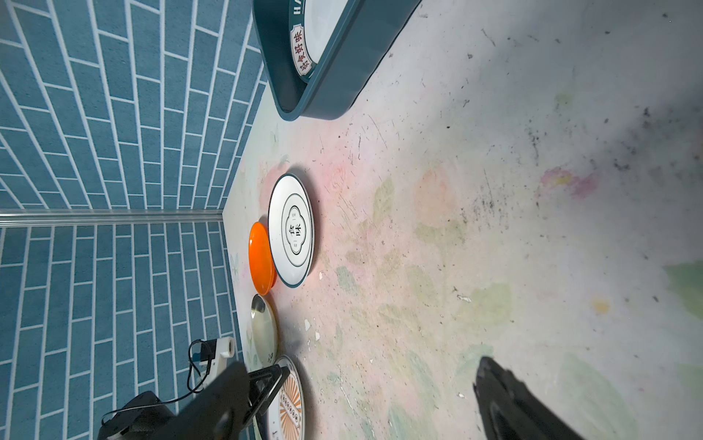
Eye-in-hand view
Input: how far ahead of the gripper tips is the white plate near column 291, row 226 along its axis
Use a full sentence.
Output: The forward distance from the fingertips along the gripper's pointing direction to the white plate near column 291, row 226 is 0.335 meters.
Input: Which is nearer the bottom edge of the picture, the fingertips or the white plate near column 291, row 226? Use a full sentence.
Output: The fingertips are closer to the bottom edge than the white plate near column 291, row 226.
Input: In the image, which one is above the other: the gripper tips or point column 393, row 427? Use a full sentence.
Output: In the image, the gripper tips are above point column 393, row 427.
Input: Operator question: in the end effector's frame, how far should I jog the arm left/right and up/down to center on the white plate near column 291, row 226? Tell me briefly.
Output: Move 0.111 meters left and 0.106 meters down.
